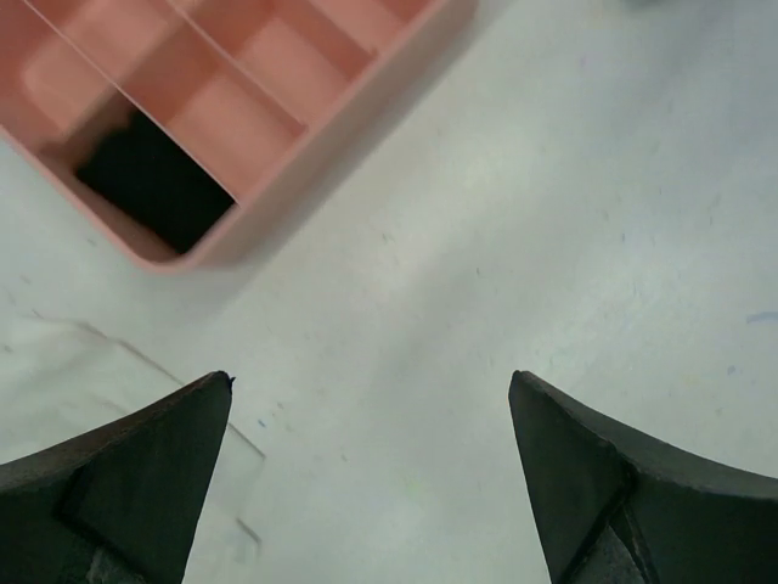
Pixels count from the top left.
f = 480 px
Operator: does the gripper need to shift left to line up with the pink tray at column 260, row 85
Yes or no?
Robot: Yes
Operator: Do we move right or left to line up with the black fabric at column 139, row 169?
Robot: Left, no doubt.
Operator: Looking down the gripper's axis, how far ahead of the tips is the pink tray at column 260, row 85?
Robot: 24.1 cm from the fingertips.
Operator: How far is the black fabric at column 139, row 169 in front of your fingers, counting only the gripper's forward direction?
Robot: It's 20.3 cm.
